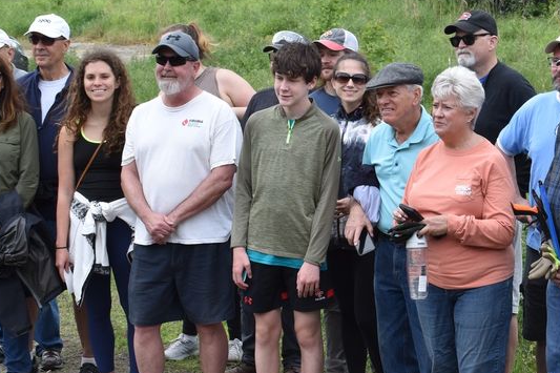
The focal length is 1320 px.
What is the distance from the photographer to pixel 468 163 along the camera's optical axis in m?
5.89

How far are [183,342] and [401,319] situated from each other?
7.64 feet

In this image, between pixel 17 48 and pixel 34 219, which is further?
pixel 17 48

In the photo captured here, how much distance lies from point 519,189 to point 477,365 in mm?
1167

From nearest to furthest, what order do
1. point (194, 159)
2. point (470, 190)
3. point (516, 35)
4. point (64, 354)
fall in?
point (470, 190) → point (194, 159) → point (64, 354) → point (516, 35)

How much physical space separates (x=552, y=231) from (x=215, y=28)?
675 inches

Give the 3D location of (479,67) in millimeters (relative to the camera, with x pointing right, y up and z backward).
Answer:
(1034, 617, -6836)

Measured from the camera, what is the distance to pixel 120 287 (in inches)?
291

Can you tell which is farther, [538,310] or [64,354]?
[64,354]

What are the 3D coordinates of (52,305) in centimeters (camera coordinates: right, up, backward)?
(-147, -77, -871)

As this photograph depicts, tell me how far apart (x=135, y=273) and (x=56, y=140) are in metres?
1.02

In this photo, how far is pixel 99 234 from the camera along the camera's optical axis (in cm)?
720

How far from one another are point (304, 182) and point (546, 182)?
52.7 inches

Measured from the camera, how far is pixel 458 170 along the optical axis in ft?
19.3

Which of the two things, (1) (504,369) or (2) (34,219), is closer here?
(1) (504,369)

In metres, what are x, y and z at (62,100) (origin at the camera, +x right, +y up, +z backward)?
(-1.22, 0.48, -7.65)

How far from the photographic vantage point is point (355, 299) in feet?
22.8

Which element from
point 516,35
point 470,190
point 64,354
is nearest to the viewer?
point 470,190

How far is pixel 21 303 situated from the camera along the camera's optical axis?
7.51 m

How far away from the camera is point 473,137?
5.94 m

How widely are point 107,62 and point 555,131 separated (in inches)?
99.4

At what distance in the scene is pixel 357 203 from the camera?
259 inches

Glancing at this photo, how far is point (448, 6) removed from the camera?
2465 centimetres
